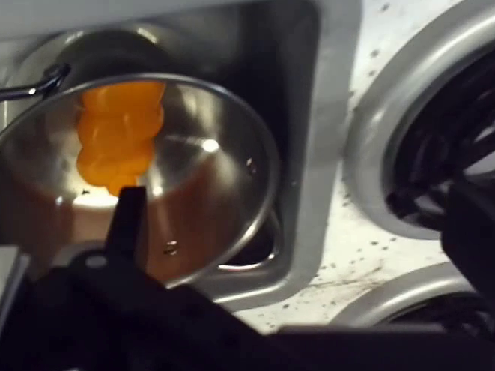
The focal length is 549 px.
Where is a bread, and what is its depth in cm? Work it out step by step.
Position in the image: (120, 135)
Opposite edges: (77, 134), (154, 139)
Apparent span = √((154 − 77)² + (139 − 134)²) = 77 px
Real span ≈ 3.3 cm
Depth = focal length × real span ÷ apparent span = 549 × 3.3 ÷ 77 = 23.5 cm
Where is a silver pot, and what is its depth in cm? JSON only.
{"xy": [235, 202], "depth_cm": 25.7}
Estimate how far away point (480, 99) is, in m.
0.215
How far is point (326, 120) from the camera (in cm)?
21.4
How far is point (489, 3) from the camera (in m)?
0.196
